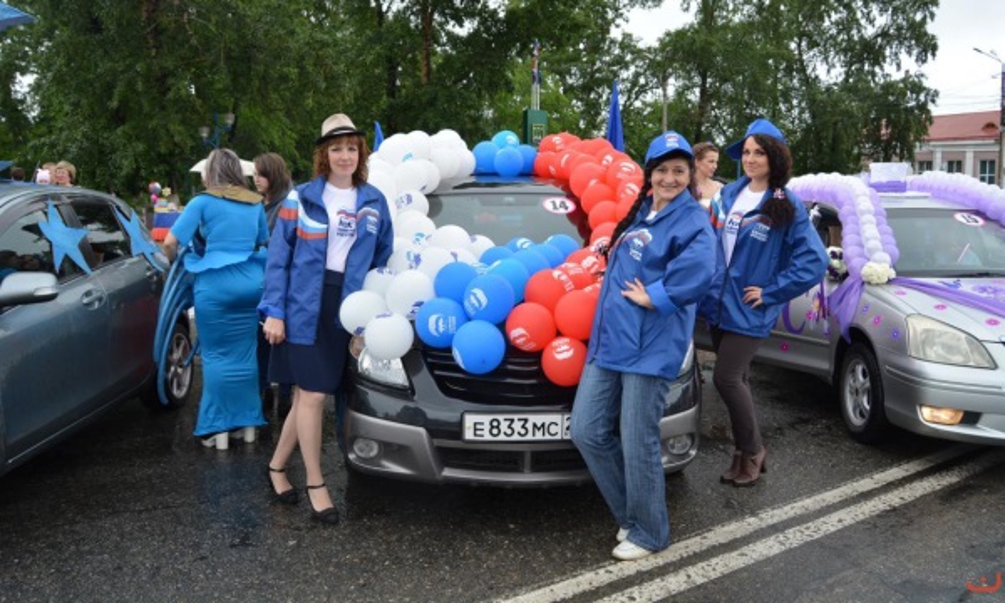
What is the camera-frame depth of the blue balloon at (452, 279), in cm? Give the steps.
Edges: (463, 262), (443, 298)
Actual size across the view ≈ 17.9 cm
Apparent size = √((463 − 443)² + (298 − 262)²) = 41 px
Focal length ≈ 840 px
Distance = focal length × actual size ÷ apparent size = 840 × 17.9 ÷ 41 = 366.7 cm
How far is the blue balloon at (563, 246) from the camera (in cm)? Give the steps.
Edges: (552, 235), (574, 253)
Actual size across the view ≈ 14.0 cm
Apparent size = √((574 − 552)² + (253 − 235)²) = 28 px
Distance = focal length × actual size ÷ apparent size = 840 × 14.0 ÷ 28 = 420.0 cm
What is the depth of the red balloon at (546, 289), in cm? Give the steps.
Edges: (525, 302), (560, 269)
Actual size across the view ≈ 20.5 cm
Apparent size = √((560 − 525)² + (302 − 269)²) = 48 px
Distance = focal length × actual size ÷ apparent size = 840 × 20.5 ÷ 48 = 358.8 cm
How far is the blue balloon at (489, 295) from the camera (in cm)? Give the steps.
Edges: (461, 302), (516, 302)
Actual size across the view ≈ 22.5 cm
Apparent size = 516 − 461 = 55 px
Distance = focal length × actual size ÷ apparent size = 840 × 22.5 ÷ 55 = 343.6 cm
